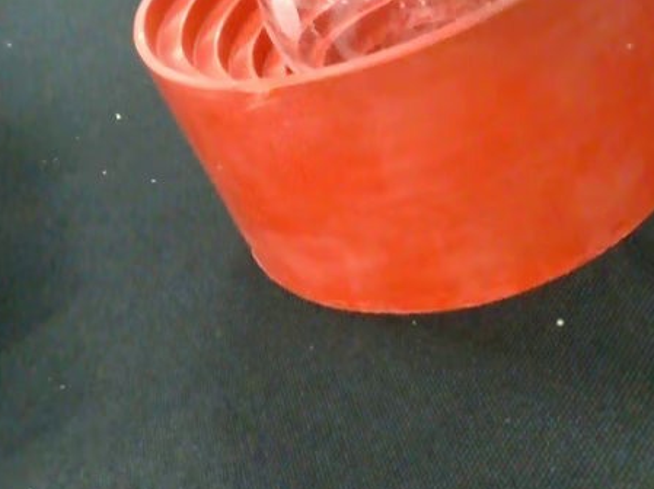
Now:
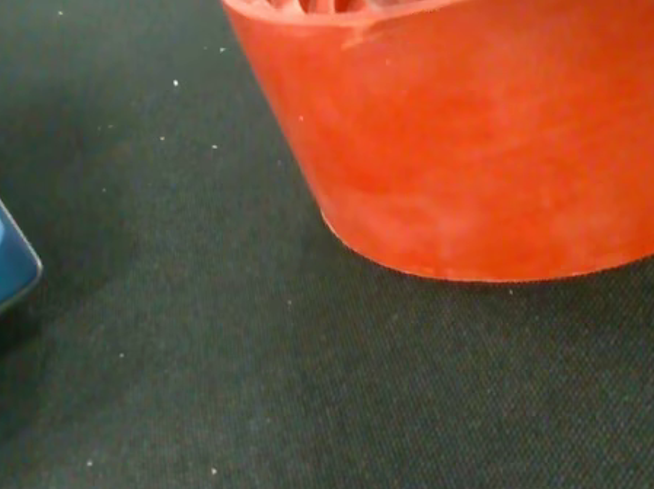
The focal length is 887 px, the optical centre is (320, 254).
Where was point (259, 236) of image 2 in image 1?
[192, 269]
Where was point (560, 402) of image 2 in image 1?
[451, 425]
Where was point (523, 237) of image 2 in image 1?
[421, 274]
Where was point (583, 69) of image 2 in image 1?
[458, 129]
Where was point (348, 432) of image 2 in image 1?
[266, 457]
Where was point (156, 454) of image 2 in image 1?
[92, 481]
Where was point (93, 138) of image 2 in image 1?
[39, 172]
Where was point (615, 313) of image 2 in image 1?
[503, 341]
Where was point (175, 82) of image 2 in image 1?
[118, 115]
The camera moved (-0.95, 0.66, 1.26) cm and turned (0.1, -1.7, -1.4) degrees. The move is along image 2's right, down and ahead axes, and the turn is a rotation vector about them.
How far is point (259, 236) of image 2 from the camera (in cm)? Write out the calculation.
In image 1: (192, 269)
Lens distortion: small
Corrected for the turn = (192, 269) rotated by (-0.1, 1.7, 1.4) degrees = (218, 268)
Shift in x = 218 - 259 = -41 px
Pixels from centre = 218 - 320 = -102 px
Depth = (focal length * move right - pixels from centre * move ahead) / shift = (887 * (-0.95) - (-102) * 1.26) / (-41) = (-842.65 - (-128.52)) / (-41) = -714.13 / (-41) = 17.4 cm
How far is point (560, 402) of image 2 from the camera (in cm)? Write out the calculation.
In image 1: (451, 425)
Lens distortion: small
Corrected for the turn = (451, 425) rotated by (-0.1, 1.7, 1.4) degrees = (474, 431)
Shift in x = 474 - 560 = -86 px
Pixels from centre = 474 - 320 = 154 px
Depth = (focal length * move right - pixels from centre * move ahead) / shift = (887 * (-0.95) - 154 * 1.26) / (-86) = (-842.65 - 194.04) / (-86) = -1036.69 / (-86) = 12.1 cm
